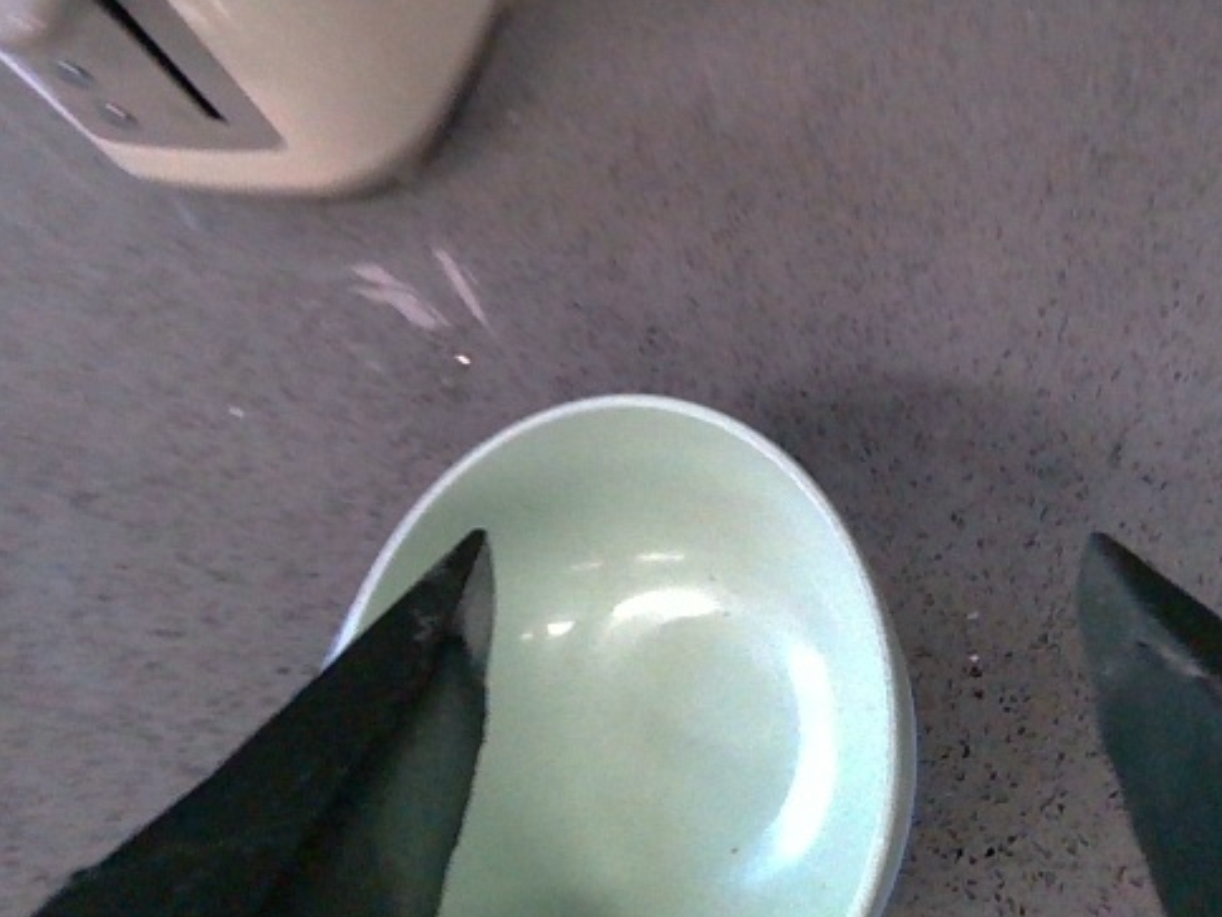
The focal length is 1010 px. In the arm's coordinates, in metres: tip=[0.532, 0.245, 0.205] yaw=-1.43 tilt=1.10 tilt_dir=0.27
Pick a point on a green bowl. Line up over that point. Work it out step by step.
Green bowl: pixel (698, 761)
Spot straight below the gripper: (865, 780)
Gap right in the image ≈ -0.040 m
Gap up in the image ≈ 0.007 m
Image right, in the arm's axes = (cos(yaw), sin(yaw)) = (cos(-1.43), sin(-1.43)) = (0.140, -0.990)
Image up, in the arm's axes = (-sin(yaw), cos(yaw)) = (0.990, 0.140)
Move = gap right × image right + gap up × image up = -0.040 × (0.140, -0.990) + 0.007 × (0.990, 0.140) = (0.001, 0.041) m
Target = tip + move = (0.532, 0.245) + (0.001, 0.041) = (0.533, 0.286) m
Length of the move = √(0.001² + 0.041²) = 0.041 m
Already lined up (within 0.02 m)? 0.041 ≥ 0.02, so no
